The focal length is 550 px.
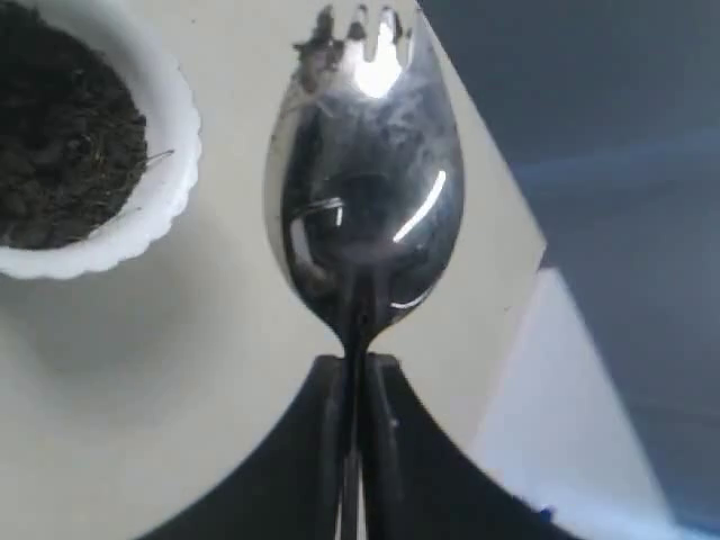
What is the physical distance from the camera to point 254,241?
0.37 m

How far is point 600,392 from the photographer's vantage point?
0.72 m

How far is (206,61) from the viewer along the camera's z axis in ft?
1.19

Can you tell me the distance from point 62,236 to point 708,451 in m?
1.34

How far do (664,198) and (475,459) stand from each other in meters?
0.56

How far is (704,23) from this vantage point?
68.3cm

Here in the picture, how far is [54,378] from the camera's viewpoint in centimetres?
28.2

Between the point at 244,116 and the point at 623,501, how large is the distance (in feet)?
2.33

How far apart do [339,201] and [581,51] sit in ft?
2.56

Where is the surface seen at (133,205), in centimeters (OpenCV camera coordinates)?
(-10.0, -1.9, 24.8)

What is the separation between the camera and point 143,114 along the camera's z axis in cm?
25.8

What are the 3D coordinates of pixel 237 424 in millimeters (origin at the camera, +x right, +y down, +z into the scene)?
(-77, 113, 354)

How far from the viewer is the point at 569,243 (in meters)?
1.02

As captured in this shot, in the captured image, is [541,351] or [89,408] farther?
[541,351]

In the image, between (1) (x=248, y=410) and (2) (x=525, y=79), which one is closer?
(1) (x=248, y=410)

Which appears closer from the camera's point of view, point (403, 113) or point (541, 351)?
point (403, 113)

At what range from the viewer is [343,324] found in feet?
0.37

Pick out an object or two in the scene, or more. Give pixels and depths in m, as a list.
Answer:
- small white scalloped pot [170, 169]: 0.249 m
- shiny silver metal spoon [366, 191]: 0.110 m
